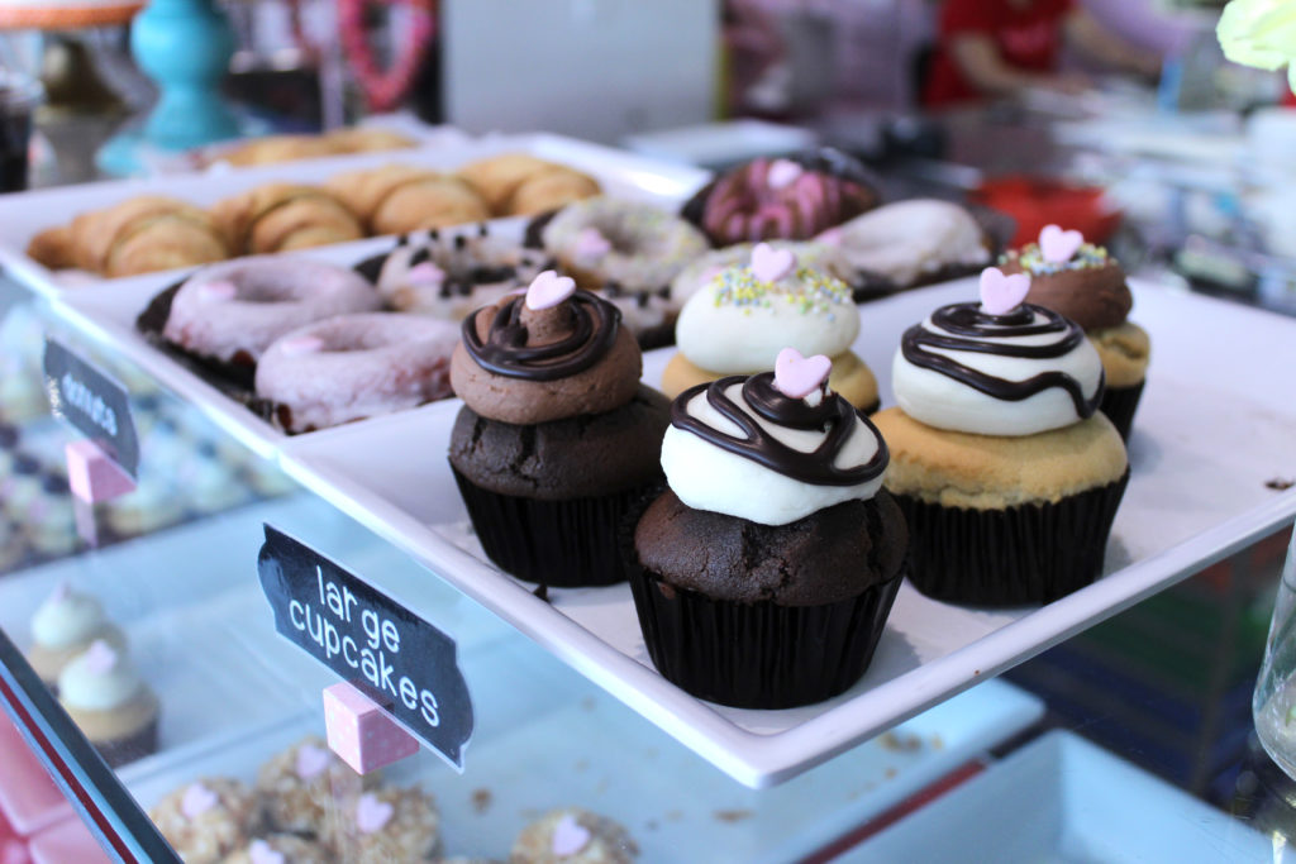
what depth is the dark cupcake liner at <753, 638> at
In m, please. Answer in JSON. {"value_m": 0.495}
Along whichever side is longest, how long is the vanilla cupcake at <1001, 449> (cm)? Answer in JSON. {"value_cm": 10.0}
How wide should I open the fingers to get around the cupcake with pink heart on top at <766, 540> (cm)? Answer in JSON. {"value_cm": 7.5}
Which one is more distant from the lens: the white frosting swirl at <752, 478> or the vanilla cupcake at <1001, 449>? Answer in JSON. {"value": "vanilla cupcake"}
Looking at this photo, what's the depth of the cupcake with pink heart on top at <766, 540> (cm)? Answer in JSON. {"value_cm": 48.9}
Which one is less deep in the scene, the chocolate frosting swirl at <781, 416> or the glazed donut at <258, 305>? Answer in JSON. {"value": "chocolate frosting swirl"}
